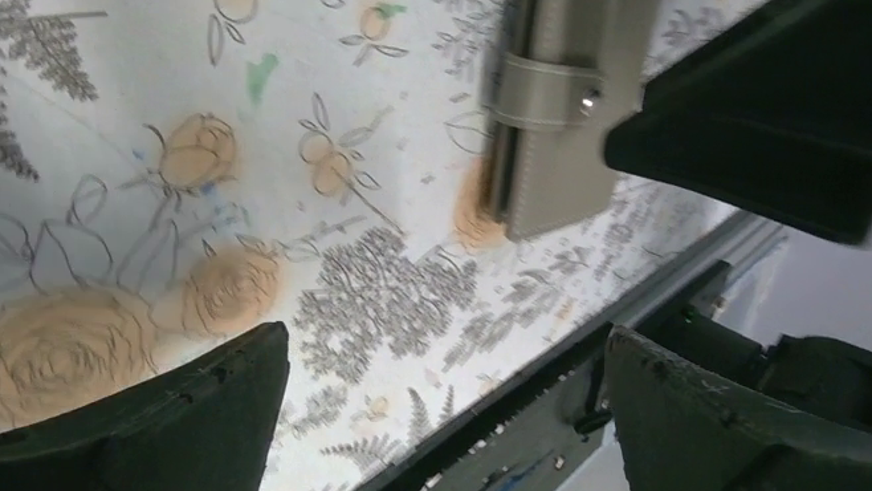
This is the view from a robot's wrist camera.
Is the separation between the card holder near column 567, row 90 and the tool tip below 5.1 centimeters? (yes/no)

no

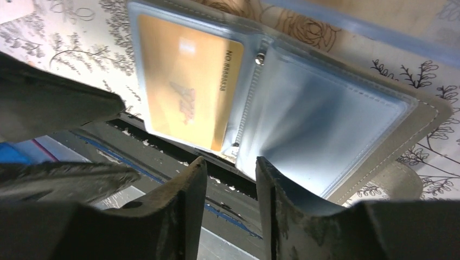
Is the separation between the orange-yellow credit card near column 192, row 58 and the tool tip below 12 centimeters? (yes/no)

yes

